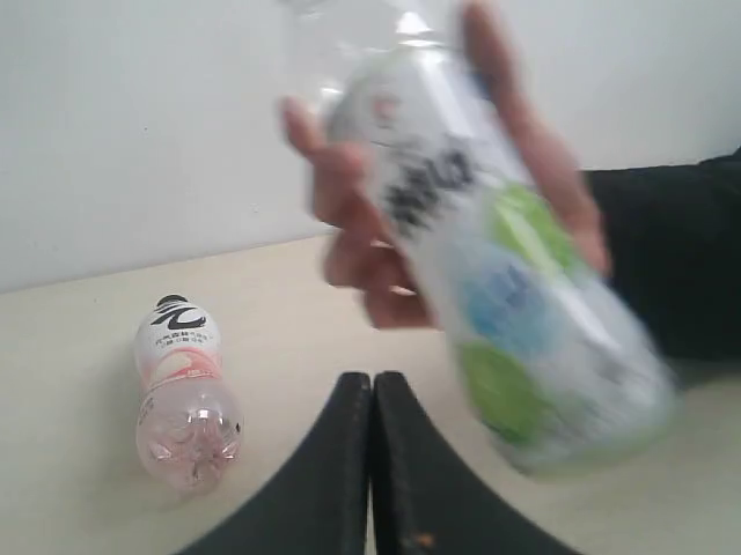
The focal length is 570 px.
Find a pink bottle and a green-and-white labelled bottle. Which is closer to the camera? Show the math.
Pink bottle: pixel (183, 383), depth ≈ 36.6 cm
Green-and-white labelled bottle: pixel (498, 279), depth ≈ 13.6 cm
Compare the depths: 13.6 < 36.6
Answer: green-and-white labelled bottle
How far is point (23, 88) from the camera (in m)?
0.578
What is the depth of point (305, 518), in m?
0.067
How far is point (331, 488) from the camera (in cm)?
7.4
